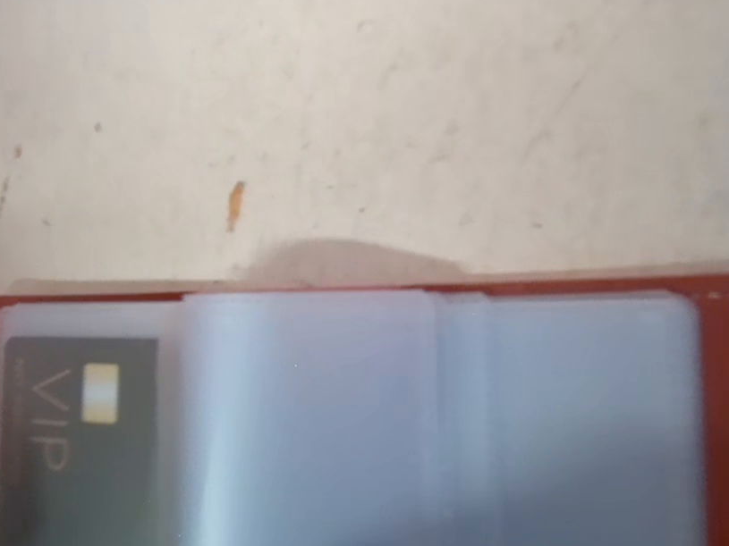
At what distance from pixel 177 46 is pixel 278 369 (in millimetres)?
73

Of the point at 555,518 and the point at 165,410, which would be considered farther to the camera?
the point at 165,410

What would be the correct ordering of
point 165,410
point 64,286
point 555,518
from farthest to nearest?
point 64,286 → point 165,410 → point 555,518

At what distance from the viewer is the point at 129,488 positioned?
4.48 inches

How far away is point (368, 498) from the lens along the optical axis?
9.9cm

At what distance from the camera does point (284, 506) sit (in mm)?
103

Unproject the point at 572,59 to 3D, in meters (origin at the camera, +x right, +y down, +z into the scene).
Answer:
(0.034, -0.033, 0.104)

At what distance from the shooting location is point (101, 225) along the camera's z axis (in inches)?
5.32

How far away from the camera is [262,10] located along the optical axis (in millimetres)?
126

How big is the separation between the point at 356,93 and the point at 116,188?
59 mm

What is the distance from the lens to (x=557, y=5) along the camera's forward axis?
4.17 inches

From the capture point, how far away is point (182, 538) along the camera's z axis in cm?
10.8

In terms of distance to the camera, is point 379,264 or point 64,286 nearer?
point 379,264

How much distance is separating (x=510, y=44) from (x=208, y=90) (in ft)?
0.204

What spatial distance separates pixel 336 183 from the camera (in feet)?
0.381

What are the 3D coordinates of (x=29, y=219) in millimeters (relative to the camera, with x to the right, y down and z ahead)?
(-81, -12, 143)

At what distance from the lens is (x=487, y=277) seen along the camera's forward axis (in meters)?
0.105

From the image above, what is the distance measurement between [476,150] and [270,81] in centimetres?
4.5

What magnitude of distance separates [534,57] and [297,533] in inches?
3.42

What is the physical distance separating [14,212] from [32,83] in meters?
0.030

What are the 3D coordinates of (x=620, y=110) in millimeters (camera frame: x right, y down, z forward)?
(41, -24, 101)

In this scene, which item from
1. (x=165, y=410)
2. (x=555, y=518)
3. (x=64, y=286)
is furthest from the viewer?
(x=64, y=286)
